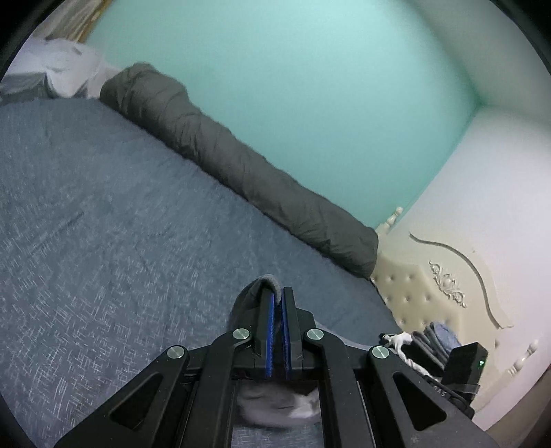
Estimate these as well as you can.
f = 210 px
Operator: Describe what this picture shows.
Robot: A black gripper is working with cloth over a bed with a blue-grey cover, with a dark grey rolled cover along the far side, a cream headboard and a pale teal wall behind.
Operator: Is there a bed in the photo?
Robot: Yes, there is.
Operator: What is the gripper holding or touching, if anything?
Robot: It appears to be gripping a piece of soft grey cloth.
Operator: Need the farther of point (164, 88) and point (182, 266) from the camera. Use a full sentence.
Robot: Out of point (164, 88) and point (182, 266), the one further from the camera is point (164, 88).
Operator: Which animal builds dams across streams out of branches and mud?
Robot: Beavers build dams out of branches and mud.
Operator: Distance from camera to the headboard at (413, 286): does it exceed 3000 mm?
Robot: no
